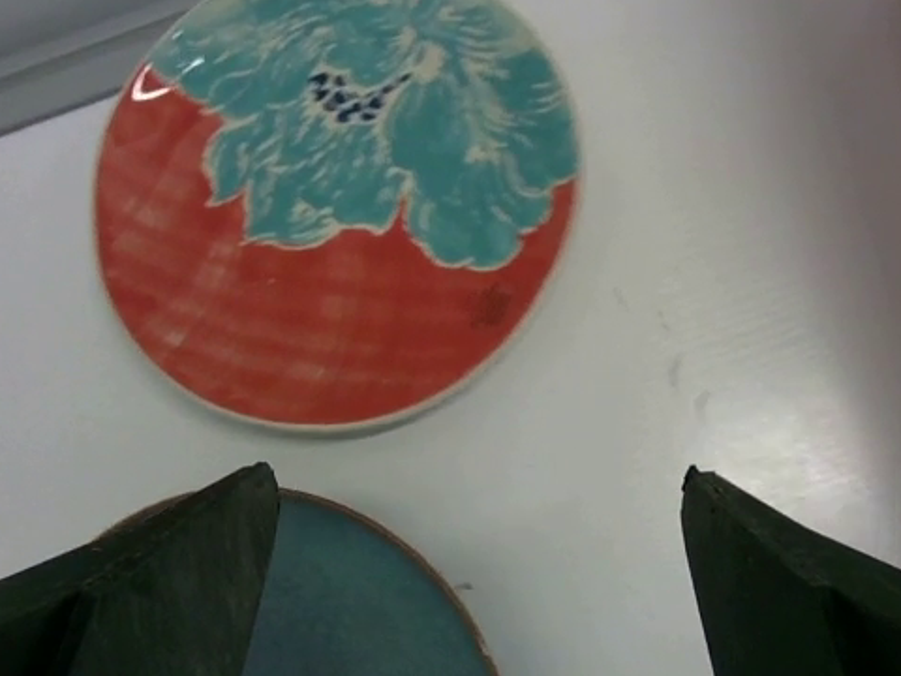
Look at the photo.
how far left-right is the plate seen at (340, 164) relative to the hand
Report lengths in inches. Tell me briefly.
Looks like 2.7 inches left.
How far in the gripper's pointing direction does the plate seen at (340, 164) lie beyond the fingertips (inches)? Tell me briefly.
Estimated 8.3 inches.
